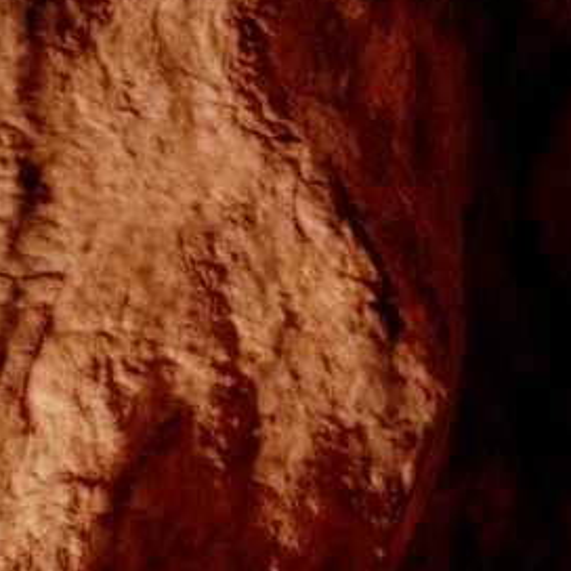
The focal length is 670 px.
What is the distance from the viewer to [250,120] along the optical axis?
2.29 meters

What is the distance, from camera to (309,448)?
2192 mm

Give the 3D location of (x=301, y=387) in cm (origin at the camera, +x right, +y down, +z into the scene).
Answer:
(5, 29, 217)

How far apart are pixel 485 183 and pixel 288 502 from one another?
198cm

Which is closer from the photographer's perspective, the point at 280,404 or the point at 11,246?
the point at 11,246

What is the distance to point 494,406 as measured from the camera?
349cm

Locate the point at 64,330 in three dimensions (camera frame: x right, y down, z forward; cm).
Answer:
(-62, 11, 193)

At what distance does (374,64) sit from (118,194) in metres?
1.27

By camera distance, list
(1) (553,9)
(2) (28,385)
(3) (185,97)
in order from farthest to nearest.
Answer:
(1) (553,9), (3) (185,97), (2) (28,385)

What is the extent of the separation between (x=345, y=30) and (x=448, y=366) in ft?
4.39

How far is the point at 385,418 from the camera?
227 cm

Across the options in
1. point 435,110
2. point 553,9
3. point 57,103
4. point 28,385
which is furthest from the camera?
point 553,9

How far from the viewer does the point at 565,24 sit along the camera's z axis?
157 inches

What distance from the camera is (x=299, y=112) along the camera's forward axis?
2408mm

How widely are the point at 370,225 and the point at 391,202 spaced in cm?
20

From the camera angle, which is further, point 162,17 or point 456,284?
point 456,284

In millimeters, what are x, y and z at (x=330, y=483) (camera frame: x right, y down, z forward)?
(136, 580, 2221)

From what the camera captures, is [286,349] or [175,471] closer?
[175,471]

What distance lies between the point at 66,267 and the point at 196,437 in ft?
2.04

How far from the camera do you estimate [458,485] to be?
3365mm

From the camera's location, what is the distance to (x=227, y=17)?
2308mm

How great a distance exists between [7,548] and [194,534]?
0.50m

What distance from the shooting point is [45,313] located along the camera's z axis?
75.6 inches
